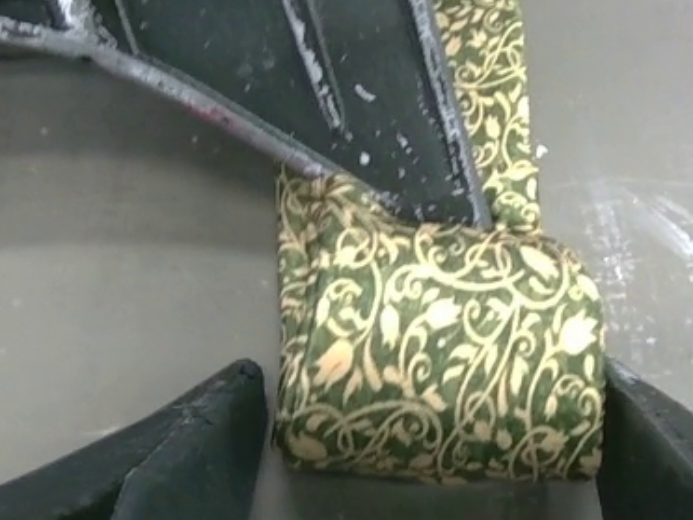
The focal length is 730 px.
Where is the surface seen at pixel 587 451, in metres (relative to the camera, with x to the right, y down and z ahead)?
(0.040, 0.032, 0.117)

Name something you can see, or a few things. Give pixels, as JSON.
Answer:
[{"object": "soft olive-gold patterned fabric tie", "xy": [446, 301]}]

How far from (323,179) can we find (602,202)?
0.218 feet

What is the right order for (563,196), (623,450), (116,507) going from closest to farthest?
(116,507)
(623,450)
(563,196)

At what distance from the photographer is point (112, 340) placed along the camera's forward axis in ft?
0.546

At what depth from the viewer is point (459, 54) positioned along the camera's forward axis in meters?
0.173

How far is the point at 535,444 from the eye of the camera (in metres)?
0.117

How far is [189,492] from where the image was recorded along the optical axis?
10.5 centimetres

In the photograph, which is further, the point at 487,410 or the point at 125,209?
the point at 125,209

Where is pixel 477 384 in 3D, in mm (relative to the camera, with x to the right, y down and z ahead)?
(21, 20, 116)

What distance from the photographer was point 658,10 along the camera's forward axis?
0.181 m

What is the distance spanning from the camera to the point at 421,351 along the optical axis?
0.384 feet

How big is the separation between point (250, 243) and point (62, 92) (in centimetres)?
6.7

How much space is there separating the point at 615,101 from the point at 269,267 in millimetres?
92

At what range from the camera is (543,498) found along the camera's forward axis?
0.141m

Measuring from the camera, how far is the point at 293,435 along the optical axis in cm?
12.0

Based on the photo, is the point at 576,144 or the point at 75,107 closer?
the point at 576,144

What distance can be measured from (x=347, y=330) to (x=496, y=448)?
0.031m
